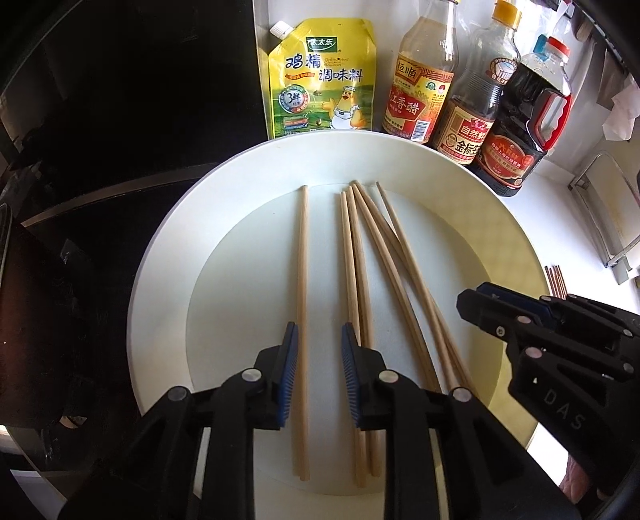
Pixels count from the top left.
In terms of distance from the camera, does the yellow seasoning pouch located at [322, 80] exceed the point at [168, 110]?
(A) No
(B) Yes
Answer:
B
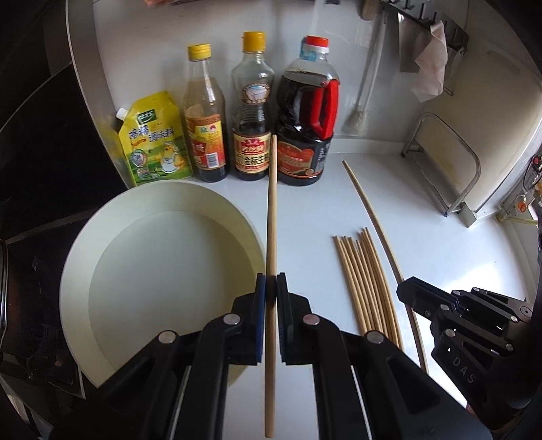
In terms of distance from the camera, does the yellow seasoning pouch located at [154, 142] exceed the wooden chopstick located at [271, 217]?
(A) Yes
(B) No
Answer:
A
